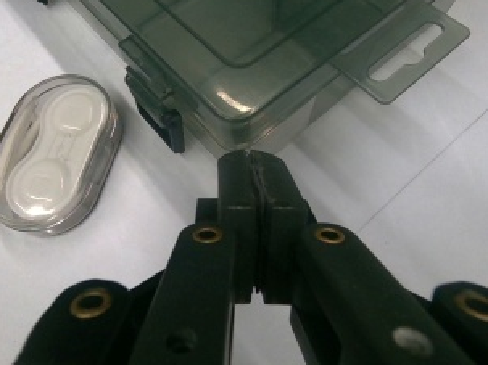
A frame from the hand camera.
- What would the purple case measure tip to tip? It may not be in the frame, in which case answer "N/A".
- N/A
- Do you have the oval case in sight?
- Yes.
